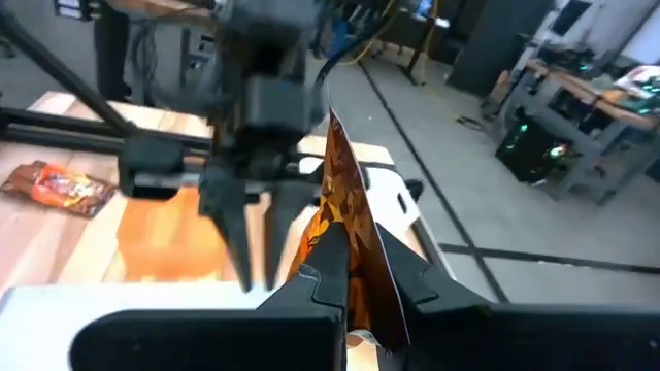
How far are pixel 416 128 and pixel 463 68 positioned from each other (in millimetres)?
1877

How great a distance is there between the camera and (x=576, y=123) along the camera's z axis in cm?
290.9

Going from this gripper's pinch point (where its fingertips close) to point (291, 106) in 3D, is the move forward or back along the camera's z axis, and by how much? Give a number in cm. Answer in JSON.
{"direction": "forward", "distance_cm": 11.2}

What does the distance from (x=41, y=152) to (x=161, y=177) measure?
46.8 centimetres

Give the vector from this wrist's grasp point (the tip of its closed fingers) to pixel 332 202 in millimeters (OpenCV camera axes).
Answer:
(-9, -12, 5)

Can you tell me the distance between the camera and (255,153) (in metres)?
0.25

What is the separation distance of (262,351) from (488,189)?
119.90 inches

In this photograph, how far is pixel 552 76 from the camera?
318.4 cm

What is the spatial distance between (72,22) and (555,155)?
135.14 inches

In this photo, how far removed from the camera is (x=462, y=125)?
3.86 m

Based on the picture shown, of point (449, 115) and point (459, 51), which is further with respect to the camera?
point (459, 51)

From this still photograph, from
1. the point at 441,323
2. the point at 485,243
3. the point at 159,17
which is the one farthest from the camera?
the point at 485,243

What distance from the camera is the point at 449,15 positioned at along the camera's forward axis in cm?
458.3

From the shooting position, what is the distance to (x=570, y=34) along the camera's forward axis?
11.857ft

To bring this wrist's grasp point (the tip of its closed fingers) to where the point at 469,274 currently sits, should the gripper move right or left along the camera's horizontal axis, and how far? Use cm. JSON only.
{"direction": "right", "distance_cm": 78.2}

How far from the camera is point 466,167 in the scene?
9.795 feet

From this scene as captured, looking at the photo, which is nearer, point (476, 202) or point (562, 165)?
point (476, 202)

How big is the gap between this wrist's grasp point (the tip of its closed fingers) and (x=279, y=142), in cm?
15.5

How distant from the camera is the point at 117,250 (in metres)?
0.45

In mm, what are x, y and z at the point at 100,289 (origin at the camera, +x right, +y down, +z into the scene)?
(-269, 126, 392)

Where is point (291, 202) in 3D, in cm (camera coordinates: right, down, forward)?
(-2.8, 1.5, 25.2)

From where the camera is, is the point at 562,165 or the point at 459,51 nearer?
the point at 562,165

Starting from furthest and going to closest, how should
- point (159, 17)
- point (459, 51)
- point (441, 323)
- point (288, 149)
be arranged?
point (459, 51) → point (159, 17) → point (288, 149) → point (441, 323)

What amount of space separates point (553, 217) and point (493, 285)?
4.159 ft

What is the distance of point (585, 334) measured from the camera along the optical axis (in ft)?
0.12

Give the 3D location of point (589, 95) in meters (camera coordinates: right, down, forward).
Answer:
(2.164, -0.724, 2.758)

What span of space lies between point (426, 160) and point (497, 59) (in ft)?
8.29
